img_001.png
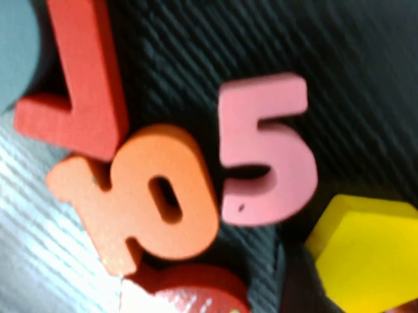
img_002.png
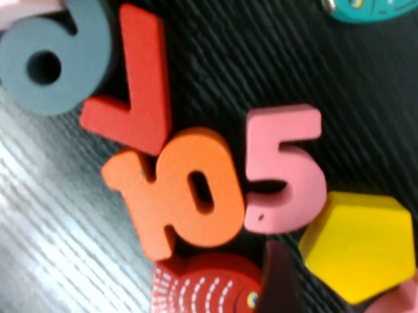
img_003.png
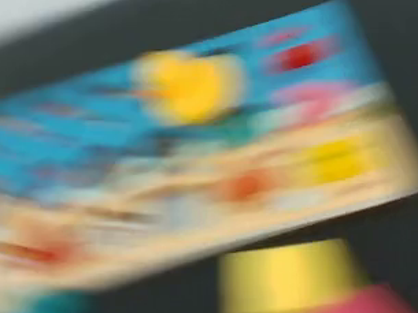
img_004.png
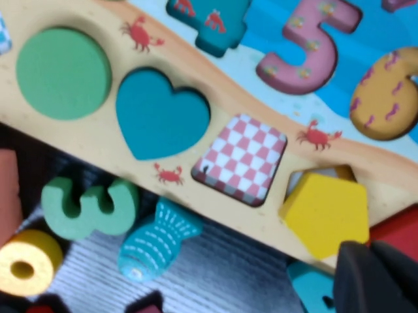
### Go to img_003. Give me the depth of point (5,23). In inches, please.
about 23.1 in

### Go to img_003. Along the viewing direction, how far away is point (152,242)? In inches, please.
about 16.1 in

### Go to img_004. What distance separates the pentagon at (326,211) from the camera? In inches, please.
about 6.2 in

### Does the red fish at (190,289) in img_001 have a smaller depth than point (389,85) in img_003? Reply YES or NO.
YES

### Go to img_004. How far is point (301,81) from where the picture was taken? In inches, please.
about 6.2 in

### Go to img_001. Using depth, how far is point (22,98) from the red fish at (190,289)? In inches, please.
about 2.6 in

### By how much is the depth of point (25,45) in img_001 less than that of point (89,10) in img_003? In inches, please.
19.0 in

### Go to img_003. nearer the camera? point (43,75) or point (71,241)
point (71,241)

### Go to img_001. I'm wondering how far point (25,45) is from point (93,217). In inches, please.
about 1.7 in

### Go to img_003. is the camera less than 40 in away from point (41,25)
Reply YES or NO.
YES

